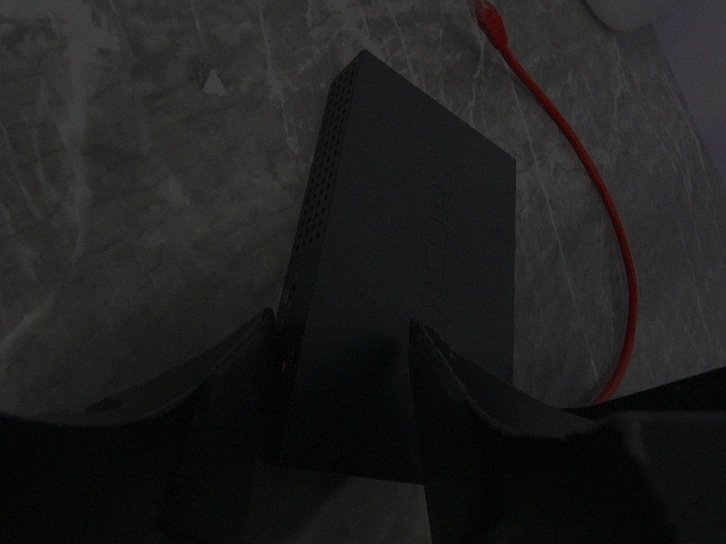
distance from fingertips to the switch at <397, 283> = 2.6 centimeters
